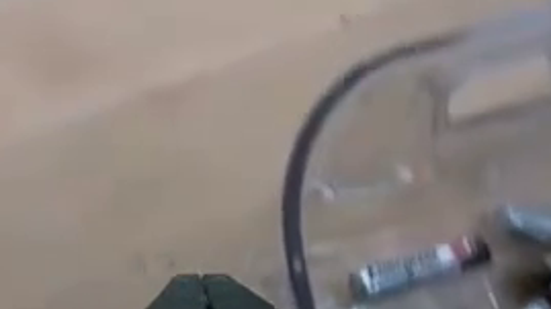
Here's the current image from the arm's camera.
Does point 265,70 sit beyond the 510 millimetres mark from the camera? No
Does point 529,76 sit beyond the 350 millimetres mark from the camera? No
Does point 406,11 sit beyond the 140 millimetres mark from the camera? Yes
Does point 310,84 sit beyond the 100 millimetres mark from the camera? Yes
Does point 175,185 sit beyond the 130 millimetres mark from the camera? Yes
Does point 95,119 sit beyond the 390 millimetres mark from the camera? No
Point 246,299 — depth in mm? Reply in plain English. It's about 94 millimetres away.
